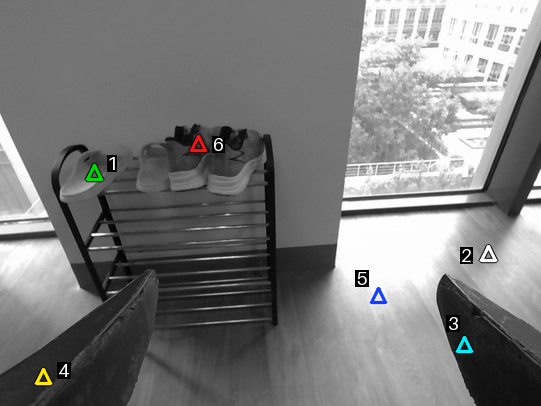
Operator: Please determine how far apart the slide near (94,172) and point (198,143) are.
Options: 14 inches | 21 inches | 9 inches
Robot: 9 inches
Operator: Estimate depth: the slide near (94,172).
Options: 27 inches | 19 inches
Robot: 27 inches
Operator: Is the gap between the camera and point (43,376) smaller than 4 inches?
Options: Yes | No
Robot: Yes
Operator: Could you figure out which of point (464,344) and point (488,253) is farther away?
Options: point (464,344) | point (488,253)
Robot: point (488,253)
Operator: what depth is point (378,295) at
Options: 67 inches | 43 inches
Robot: 43 inches
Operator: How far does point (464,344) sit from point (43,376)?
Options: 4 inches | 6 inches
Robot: 4 inches
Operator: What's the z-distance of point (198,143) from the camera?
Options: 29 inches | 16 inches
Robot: 29 inches
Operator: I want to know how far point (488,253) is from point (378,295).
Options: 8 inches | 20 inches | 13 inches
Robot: 20 inches
